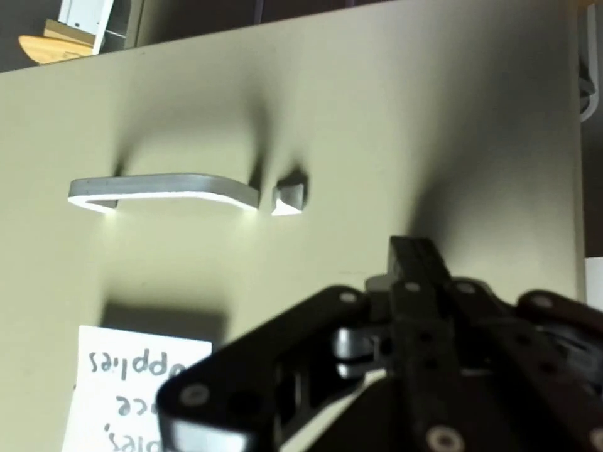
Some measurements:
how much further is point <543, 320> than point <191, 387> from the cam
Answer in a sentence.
From the camera, point <543, 320> is more distant than point <191, 387> by 1 inch.
